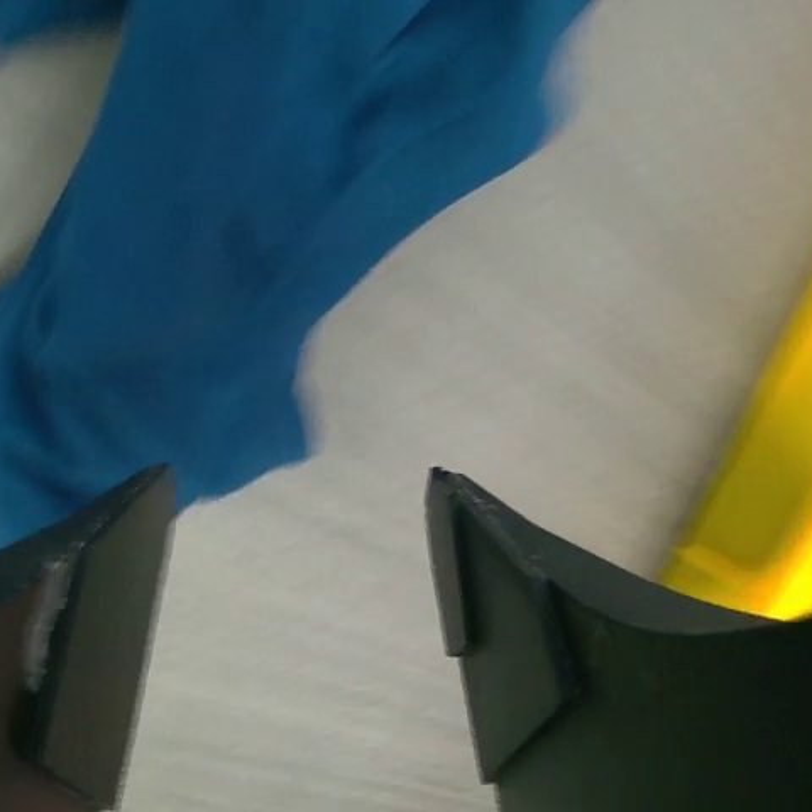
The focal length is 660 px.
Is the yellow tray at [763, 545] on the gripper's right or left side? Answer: right
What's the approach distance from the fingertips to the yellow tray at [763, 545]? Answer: approximately 5.2 centimeters
